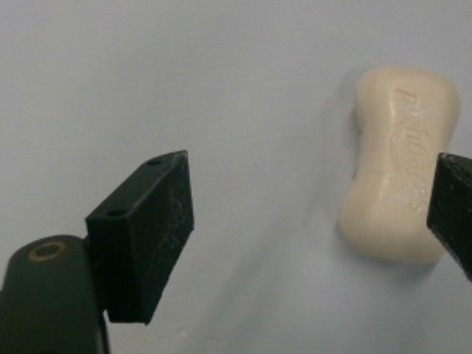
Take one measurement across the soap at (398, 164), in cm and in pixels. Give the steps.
Physical size ≈ 8.9 cm
Endpoints: (388, 258), (409, 69)
Size in pixels = √((409 - 388)² + (258 - 69)²) = 190 px
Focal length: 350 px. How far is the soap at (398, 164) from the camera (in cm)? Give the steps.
Depth = focal length · physical size / size in pixels = 350 · 8.9 / 190 = 16.4 cm
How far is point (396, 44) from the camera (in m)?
0.204
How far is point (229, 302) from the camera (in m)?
0.166
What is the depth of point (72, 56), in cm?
19.5
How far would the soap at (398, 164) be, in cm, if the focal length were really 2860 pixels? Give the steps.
Depth = focal length · physical size / size in pixels = 2860 · 8.9 / 190 = 134.0 cm
